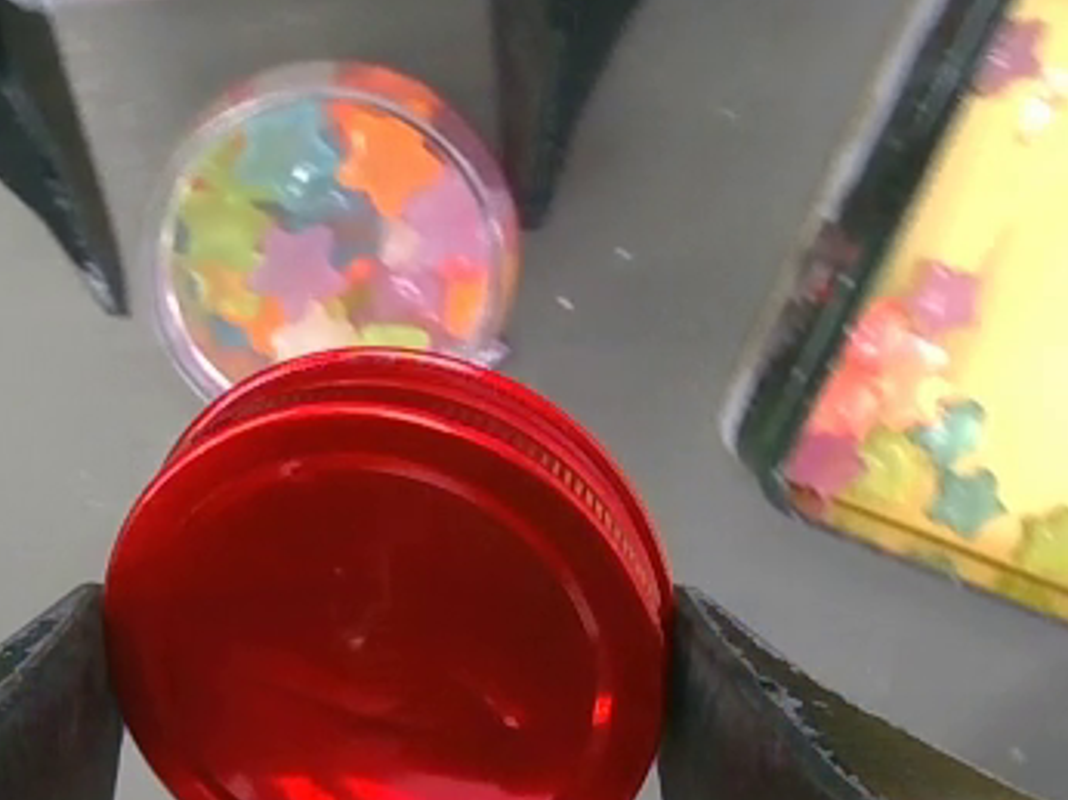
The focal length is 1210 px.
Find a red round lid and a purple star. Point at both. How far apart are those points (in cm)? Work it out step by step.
Red round lid: at (387, 597), depth: about 13.2 cm
Purple star: at (291, 273), depth: about 26.4 cm
Offset across the image: about 6.0 cm
Depth offset = 26.4 - 13.2 = 13.2 cm
Straight-line distance = sqrt(offset across the image^2 + depth offset^2) = sqrt(6.0^2 + 13.2^2) = 14.5 cm
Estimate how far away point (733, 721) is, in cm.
11.2
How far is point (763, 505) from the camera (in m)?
0.356
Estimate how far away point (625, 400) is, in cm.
34.6
